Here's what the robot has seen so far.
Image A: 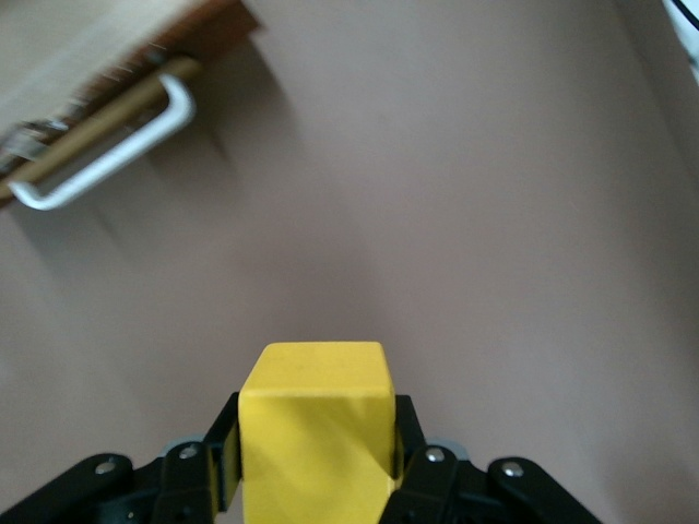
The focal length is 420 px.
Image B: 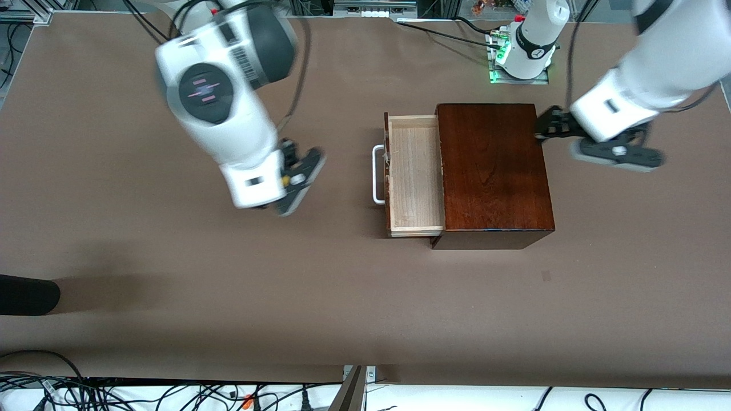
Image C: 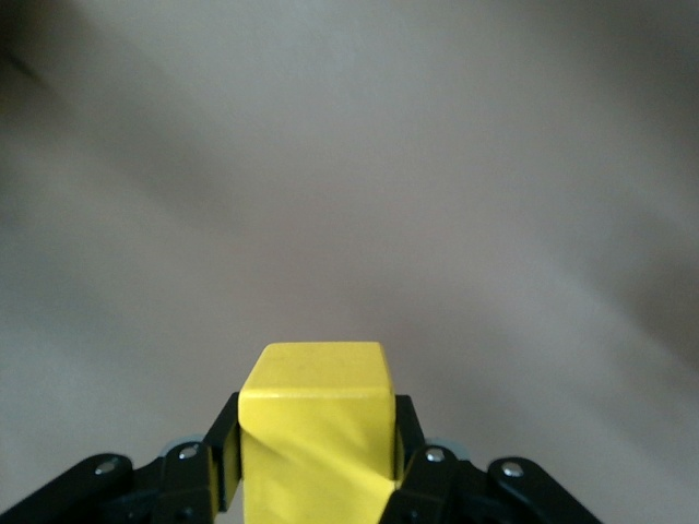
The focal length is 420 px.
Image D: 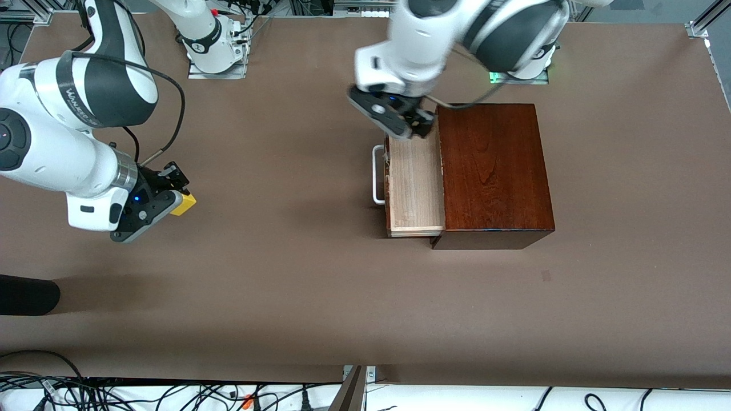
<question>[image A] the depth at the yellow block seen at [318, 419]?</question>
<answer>It's roughly 135 mm from the lens.</answer>
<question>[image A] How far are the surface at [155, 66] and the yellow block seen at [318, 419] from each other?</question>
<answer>About 347 mm, straight-line.</answer>
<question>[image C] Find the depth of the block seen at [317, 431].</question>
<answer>Roughly 136 mm.</answer>
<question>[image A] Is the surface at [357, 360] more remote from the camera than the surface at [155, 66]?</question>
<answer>No.</answer>
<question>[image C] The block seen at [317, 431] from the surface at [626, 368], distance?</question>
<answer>My estimate is 439 mm.</answer>
